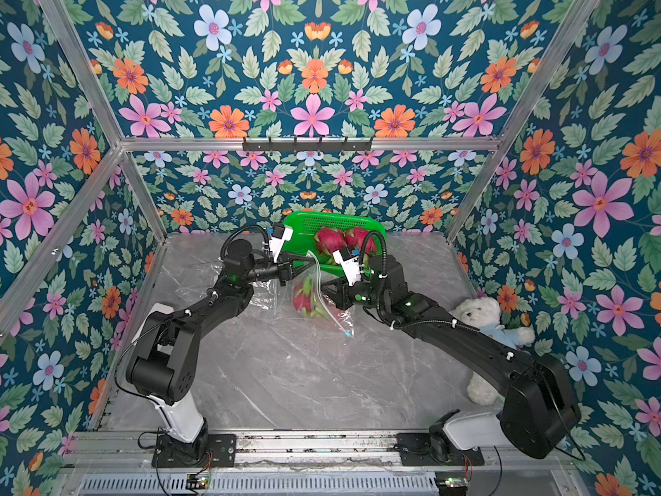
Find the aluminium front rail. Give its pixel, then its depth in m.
(98, 463), 0.741 m
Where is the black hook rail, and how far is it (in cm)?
(295, 147), 92.9 cm
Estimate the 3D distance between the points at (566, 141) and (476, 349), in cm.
63.4
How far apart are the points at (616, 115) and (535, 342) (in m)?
0.57
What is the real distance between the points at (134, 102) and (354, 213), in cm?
80.9
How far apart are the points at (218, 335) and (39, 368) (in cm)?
43.7
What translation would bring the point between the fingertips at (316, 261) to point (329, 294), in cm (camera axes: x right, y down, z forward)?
3.3, 8.3, -1.1
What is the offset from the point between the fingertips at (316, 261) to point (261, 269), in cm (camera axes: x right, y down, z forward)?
-13.6, 1.9, -3.6
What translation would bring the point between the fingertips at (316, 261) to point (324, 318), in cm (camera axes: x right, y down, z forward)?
2.1, 14.6, 0.3
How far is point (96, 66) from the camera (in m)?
0.79
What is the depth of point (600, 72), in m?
0.66
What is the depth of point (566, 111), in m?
0.75
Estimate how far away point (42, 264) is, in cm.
63.8
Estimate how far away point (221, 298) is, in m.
0.64
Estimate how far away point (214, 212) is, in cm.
117.2
